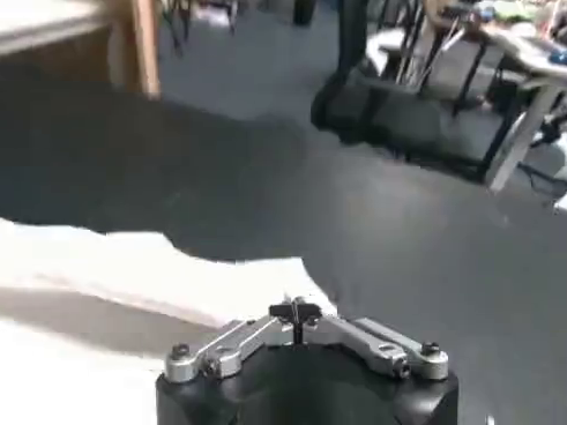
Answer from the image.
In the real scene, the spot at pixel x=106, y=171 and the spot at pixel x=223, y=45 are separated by 3.81 m, point to point.
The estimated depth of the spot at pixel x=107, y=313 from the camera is 0.28 m.
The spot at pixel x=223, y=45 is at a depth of 3.83 m.
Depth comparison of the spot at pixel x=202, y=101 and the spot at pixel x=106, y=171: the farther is the spot at pixel x=202, y=101.
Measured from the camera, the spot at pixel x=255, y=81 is 3.20 m away.
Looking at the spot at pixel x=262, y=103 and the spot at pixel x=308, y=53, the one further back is the spot at pixel x=308, y=53.
